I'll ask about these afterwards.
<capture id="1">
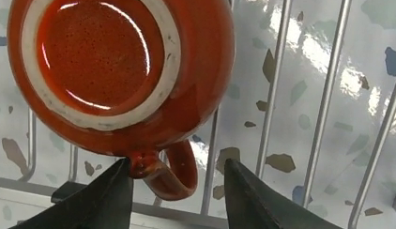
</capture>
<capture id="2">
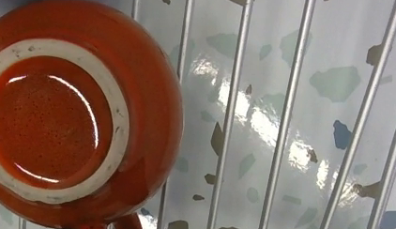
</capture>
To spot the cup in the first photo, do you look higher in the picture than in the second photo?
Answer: yes
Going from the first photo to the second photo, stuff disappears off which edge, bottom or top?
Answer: bottom
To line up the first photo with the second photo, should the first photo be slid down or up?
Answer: down
